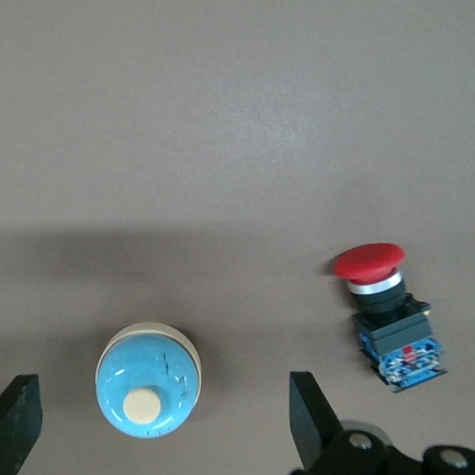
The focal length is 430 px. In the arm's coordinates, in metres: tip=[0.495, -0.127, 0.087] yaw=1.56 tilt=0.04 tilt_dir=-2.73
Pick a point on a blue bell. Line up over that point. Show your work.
Blue bell: pixel (149, 381)
Going straight down, the gripper lands at: (175, 311)
Offset right in the picture ≈ -0.013 m
Offset up in the picture ≈ -0.028 m
Picture right, in the arm's axes = (cos(yaw), sin(yaw)) = (cos(1.56), sin(1.56)) = (0.011, 1.000)
Picture up, in the arm's axes = (-sin(yaw), cos(yaw)) = (-1.000, 0.011)
Move = offset right * picture right + offset up * picture up = -0.013 * (0.011, 1.000) + (-0.028) * (-1.000, 0.011) = (0.028, -0.013) m
Goal = tip + move = (0.495, -0.127) + (0.028, -0.013) = (0.523, -0.140) m
Length of the move = sqrt(0.028^2 + (-0.013)^2) = 0.031 m
Lined up before moving (within 0.02 m)? 0.031 >= 0.02, so no
